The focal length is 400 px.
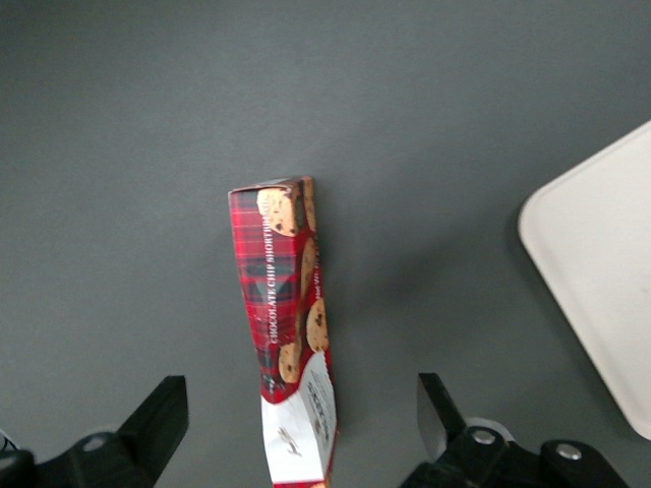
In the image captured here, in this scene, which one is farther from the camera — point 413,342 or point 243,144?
point 413,342

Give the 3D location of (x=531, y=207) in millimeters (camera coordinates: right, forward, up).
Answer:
(167, 323, 34)

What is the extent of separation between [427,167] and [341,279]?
11.9cm

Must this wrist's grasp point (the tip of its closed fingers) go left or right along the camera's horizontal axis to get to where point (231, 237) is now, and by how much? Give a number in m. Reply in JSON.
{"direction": "left", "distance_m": 0.072}

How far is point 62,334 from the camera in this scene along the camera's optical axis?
0.37 m

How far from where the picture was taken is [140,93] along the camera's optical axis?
32.1cm

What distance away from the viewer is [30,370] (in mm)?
374

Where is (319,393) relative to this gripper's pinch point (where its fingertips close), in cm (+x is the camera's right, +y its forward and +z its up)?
(0.5, 15.8, -6.6)

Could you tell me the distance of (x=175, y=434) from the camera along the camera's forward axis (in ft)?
0.45

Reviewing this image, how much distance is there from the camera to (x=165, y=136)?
1.074 ft

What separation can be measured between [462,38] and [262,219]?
211 millimetres

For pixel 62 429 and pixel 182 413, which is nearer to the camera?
pixel 182 413

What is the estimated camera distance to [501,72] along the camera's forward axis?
306 mm

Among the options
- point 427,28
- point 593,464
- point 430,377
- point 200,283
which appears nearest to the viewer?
point 593,464

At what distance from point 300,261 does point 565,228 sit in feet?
0.73

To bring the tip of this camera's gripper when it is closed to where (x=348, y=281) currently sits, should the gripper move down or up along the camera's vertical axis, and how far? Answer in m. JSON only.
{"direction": "up", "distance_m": 0.025}

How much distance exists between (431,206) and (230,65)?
200 millimetres

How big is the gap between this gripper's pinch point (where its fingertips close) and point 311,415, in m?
0.14

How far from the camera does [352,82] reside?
0.31m

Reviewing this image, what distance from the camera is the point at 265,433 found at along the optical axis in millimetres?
280

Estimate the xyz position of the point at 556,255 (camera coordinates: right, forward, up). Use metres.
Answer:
(0.193, 0.331, -0.005)

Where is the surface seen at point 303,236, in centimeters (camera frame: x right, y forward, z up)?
(-1.8, 27.9, 0.9)

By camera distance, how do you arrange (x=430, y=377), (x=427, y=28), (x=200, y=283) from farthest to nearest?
(x=200, y=283)
(x=427, y=28)
(x=430, y=377)

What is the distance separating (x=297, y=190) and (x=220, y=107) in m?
0.11

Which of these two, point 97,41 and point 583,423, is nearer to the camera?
point 97,41

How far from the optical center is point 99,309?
0.36m

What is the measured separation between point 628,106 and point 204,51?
0.34 m
